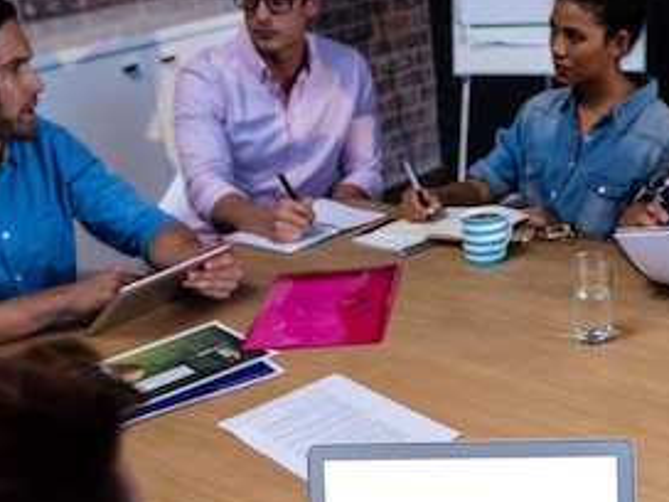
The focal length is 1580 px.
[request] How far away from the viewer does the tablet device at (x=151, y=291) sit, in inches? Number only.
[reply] 97.5
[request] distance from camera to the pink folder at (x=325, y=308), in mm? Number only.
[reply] 2499
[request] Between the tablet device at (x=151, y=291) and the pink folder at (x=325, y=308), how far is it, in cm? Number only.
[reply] 27.4
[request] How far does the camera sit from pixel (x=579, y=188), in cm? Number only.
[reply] 309.9
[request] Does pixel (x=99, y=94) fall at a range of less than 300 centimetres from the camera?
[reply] No
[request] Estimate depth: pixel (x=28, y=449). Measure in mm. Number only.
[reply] 1113
